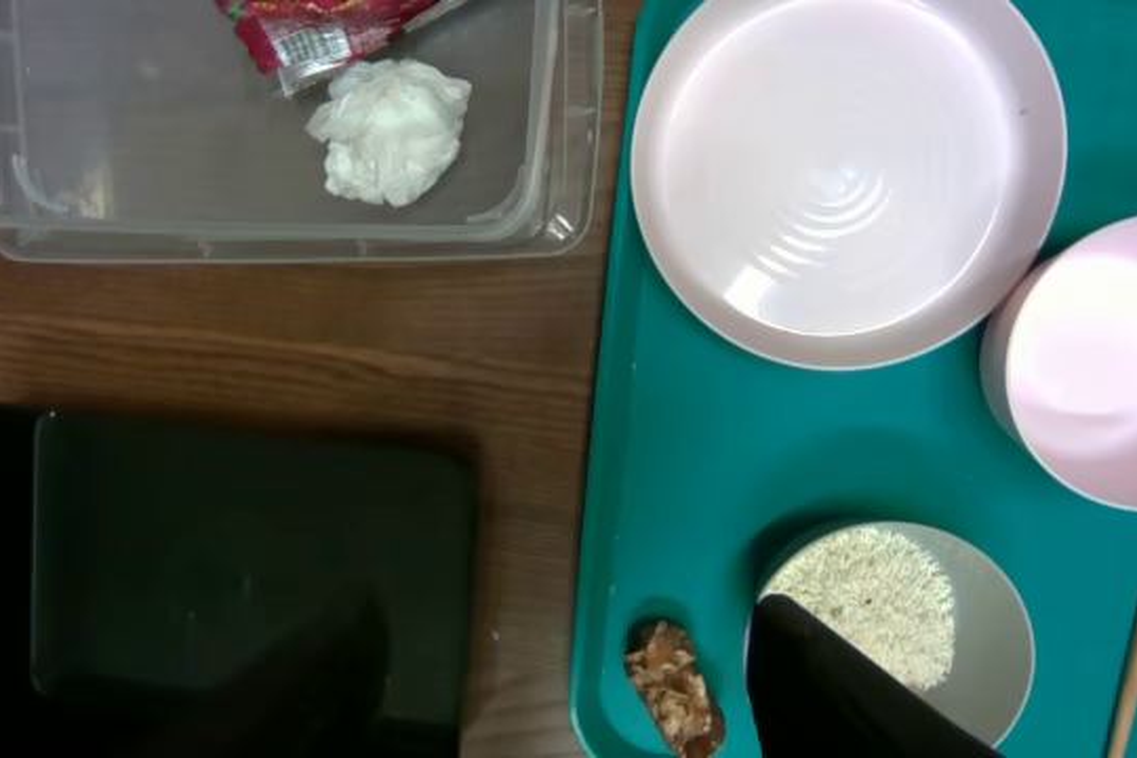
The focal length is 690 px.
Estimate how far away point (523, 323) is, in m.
0.34
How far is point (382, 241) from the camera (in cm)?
34.6
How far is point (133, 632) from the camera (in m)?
0.38
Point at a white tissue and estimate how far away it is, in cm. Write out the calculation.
Position in the image: (394, 127)
Edges: (312, 115), (459, 145)
Apparent size = √((459 − 312)² + (145 − 115)²) = 150 px
True size ≈ 7.2 cm
Distance = focal length × true size / apparent size = 690 × 7.2 / 150 = 33.1 cm
